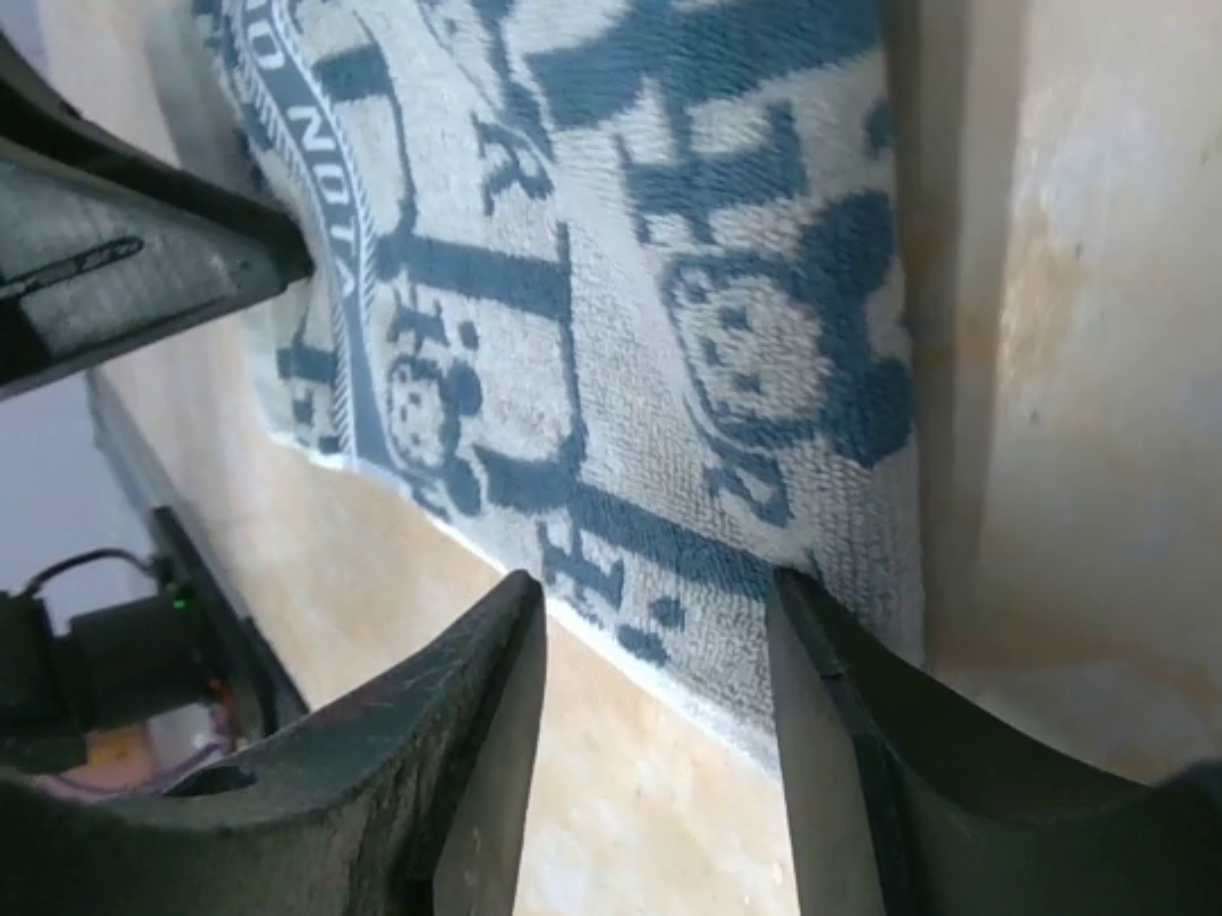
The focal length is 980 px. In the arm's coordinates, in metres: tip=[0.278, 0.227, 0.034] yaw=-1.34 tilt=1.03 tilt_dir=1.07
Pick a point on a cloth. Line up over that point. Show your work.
Cloth: pixel (558, 100)
Spot straight below the gripper: (708, 579)
Gap right in the image ≈ -0.023 m
Gap up in the image ≈ 0.072 m
Image right, in the arm's axes = (cos(yaw), sin(yaw)) = (cos(-1.34), sin(-1.34)) = (0.229, -0.973)
Image up, in the arm's axes = (-sin(yaw), cos(yaw)) = (0.973, 0.229)
Move = gap right × image right + gap up × image up = -0.023 × (0.229, -0.973) + 0.072 × (0.973, 0.229) = (0.065, 0.039) m
Goal = tip + move = (0.278, 0.227) + (0.065, 0.039) = (0.343, 0.266) m
Distance to move = √(0.065² + 0.039²) = 0.076 m
Lined up before moving (within 0.02 m)? 0.076 ≥ 0.02, so no
